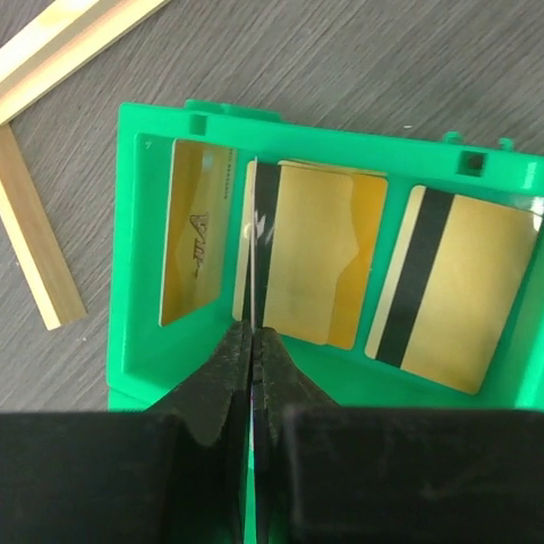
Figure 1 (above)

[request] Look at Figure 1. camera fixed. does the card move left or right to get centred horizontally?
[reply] left
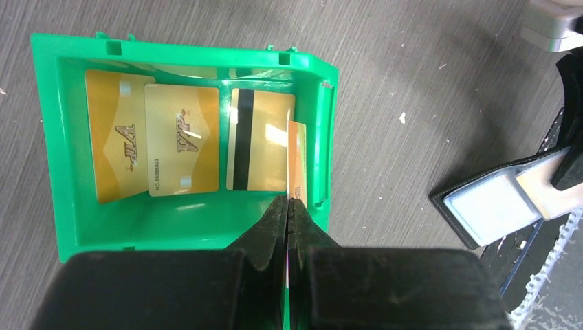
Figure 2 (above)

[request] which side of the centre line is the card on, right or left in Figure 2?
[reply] left
